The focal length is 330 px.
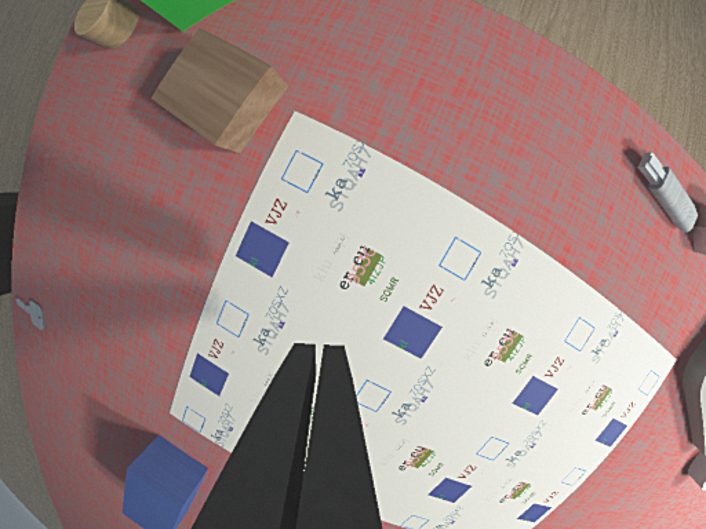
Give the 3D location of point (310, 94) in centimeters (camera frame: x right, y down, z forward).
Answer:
(-2.1, -8.4, 14.8)

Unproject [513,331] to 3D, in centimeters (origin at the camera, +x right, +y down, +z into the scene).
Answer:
(8.5, 3.5, 15.8)

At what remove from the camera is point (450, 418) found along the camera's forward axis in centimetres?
17.1

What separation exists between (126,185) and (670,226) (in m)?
0.338

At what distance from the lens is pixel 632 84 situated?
66.4cm

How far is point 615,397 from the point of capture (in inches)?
6.25

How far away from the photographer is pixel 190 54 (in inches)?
4.85

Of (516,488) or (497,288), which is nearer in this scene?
(497,288)

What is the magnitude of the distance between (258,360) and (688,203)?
0.272 m

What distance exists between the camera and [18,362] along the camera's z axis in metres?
0.216

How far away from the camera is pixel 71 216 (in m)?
0.175

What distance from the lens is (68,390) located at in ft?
0.679

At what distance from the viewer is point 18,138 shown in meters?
0.905

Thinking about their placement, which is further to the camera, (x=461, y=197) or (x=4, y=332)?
(x=4, y=332)

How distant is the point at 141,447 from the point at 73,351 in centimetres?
9.6

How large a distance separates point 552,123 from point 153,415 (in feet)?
1.028
